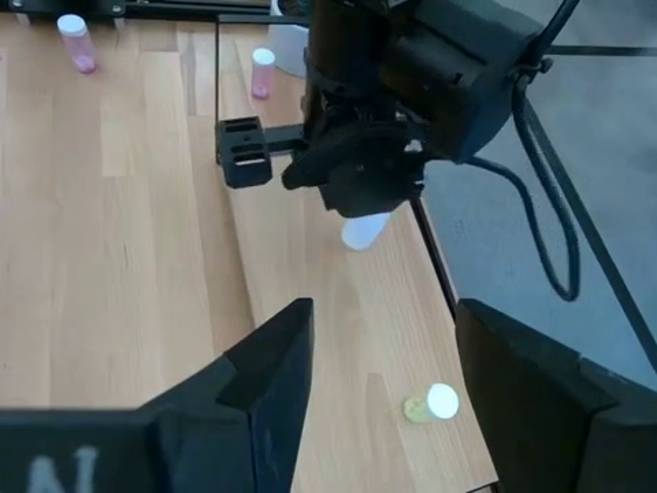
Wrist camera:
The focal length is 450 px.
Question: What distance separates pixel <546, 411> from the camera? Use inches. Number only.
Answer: 2.6

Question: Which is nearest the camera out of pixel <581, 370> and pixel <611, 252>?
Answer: pixel <581, 370>

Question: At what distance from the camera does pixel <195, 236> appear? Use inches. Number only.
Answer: 18.8

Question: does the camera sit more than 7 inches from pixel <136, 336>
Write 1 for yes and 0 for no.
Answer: 1

